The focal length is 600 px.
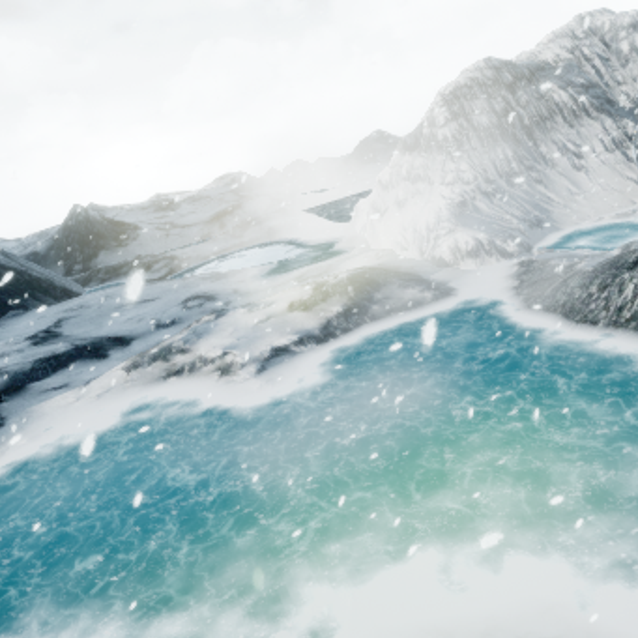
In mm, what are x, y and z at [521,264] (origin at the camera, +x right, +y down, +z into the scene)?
(4877, -1288, 14280)

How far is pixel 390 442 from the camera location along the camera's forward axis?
8.51 meters

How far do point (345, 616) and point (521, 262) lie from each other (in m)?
10.9

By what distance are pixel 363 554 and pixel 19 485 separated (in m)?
7.04

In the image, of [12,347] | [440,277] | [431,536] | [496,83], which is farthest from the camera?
[496,83]

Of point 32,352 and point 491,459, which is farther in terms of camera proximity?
point 32,352

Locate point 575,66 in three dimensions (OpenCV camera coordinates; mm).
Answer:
(9334, -9131, 21742)

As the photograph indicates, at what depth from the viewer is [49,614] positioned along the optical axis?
688 cm

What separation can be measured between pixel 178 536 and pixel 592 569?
16.4ft

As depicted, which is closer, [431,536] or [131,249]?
[431,536]

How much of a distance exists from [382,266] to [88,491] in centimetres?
982

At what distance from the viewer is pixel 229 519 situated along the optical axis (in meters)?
7.83

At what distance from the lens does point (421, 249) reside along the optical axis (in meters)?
17.3

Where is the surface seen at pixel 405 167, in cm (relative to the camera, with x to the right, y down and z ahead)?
(282, -488, 1946)

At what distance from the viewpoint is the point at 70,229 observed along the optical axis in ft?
130

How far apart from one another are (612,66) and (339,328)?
1649 cm

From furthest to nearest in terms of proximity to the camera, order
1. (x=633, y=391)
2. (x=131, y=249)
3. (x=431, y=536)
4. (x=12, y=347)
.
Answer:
(x=131, y=249) → (x=12, y=347) → (x=633, y=391) → (x=431, y=536)

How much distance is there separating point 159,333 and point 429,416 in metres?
10.3

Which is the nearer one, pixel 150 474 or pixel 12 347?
pixel 150 474

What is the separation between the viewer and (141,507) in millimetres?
8731

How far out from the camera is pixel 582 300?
34.2 ft

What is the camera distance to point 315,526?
714cm

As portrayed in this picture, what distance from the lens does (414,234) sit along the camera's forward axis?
18.0m
